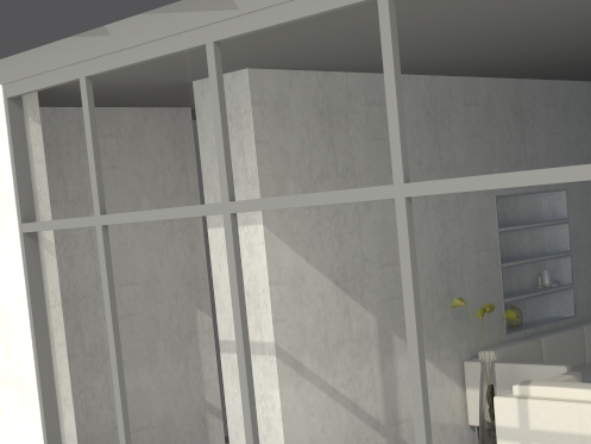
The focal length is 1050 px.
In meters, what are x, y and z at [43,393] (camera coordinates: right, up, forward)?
(-1.35, -0.92, 5.69)

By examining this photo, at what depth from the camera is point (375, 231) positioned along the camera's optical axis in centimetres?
651

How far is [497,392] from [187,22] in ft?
11.5

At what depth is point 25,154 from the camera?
571 centimetres

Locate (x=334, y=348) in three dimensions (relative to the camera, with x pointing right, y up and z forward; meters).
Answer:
(0.23, -0.75, 6.21)

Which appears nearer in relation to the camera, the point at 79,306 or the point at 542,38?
the point at 542,38

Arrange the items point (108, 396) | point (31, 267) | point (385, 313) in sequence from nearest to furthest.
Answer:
point (31, 267) → point (385, 313) → point (108, 396)

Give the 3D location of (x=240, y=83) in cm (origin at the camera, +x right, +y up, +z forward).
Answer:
(-30, 76, 591)

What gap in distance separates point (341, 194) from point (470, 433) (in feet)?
11.9

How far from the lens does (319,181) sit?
6.20m

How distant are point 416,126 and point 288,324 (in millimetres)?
1696

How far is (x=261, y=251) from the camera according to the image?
5.90 m

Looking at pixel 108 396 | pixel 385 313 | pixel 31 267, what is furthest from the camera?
pixel 108 396

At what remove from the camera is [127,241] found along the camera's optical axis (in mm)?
7219

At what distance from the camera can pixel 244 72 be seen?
5886mm

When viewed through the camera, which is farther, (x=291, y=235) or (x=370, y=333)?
(x=370, y=333)

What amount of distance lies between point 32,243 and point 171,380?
2035 millimetres

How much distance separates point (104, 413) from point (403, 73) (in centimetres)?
297

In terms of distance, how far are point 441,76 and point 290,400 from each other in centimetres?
247

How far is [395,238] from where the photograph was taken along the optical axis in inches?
261

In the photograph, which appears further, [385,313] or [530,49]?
[385,313]

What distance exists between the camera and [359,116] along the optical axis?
647 cm

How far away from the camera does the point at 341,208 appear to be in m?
6.32
